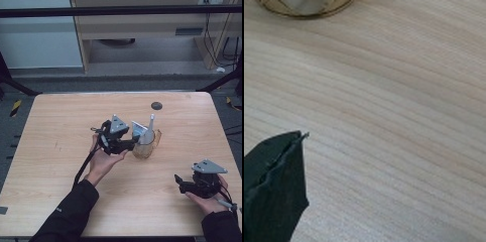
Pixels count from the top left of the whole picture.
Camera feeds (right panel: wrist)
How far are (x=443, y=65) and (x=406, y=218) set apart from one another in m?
0.091

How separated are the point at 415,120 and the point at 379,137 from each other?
2.0 cm

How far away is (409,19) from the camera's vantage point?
0.211 meters

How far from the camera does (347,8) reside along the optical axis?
0.218 meters

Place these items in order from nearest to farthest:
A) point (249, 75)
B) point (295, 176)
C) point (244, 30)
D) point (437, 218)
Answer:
point (295, 176) → point (437, 218) → point (249, 75) → point (244, 30)

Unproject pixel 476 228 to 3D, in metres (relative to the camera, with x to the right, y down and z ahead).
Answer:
(0.045, 0.044, 0.132)

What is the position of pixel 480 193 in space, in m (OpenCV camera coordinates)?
(0.050, 0.031, 0.141)

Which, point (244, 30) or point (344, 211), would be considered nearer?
point (344, 211)

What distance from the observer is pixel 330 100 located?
6.85 inches

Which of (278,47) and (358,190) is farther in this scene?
(278,47)

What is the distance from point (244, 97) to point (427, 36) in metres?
0.108

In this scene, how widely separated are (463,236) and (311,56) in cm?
12.3

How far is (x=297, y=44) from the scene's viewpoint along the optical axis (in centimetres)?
19.9

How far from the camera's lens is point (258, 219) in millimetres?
70

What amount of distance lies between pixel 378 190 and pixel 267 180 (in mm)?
77

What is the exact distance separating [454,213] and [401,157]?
0.034 m

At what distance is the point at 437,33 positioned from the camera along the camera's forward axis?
0.666 feet

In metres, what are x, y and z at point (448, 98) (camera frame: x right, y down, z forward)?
(0.043, -0.012, 0.173)

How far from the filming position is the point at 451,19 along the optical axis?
0.211 meters

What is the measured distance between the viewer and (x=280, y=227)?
0.263 feet

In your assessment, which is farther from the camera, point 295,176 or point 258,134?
point 258,134

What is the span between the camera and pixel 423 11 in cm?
21.6

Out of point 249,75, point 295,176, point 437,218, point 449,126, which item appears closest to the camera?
point 295,176
